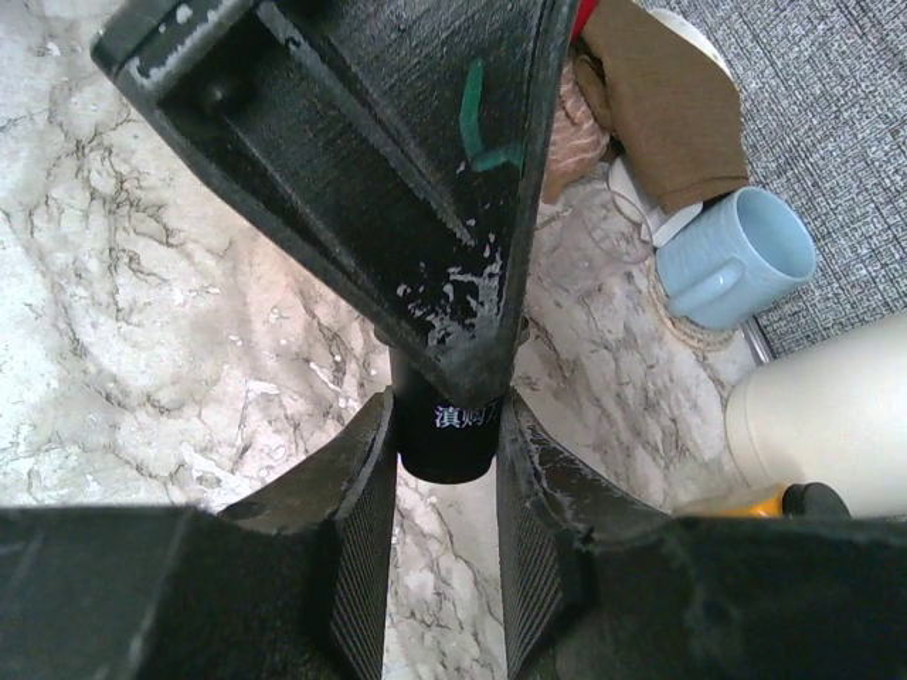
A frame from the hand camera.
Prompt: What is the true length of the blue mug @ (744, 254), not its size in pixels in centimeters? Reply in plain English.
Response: Measured end to end, the blue mug @ (744, 254) is approximately 13.3 centimeters.

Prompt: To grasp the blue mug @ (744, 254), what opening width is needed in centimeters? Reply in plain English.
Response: The real width of the blue mug @ (744, 254) is roughly 9.3 centimeters.

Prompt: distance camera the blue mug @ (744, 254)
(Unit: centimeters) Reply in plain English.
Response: Seen from the camera, the blue mug @ (744, 254) lies at a depth of 42.6 centimeters.

